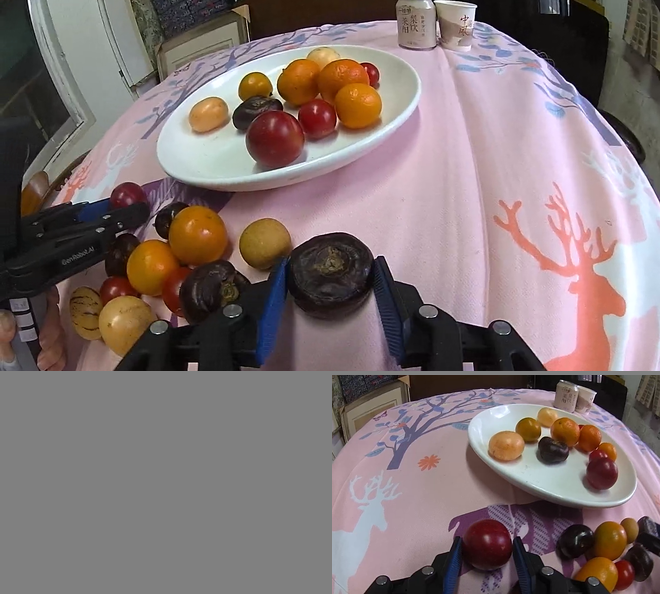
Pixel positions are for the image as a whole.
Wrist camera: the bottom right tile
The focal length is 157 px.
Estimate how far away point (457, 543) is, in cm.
11.1
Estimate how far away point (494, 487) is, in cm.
17.2
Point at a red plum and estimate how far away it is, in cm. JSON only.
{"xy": [487, 544], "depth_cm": 10.0}
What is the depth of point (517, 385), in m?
0.872
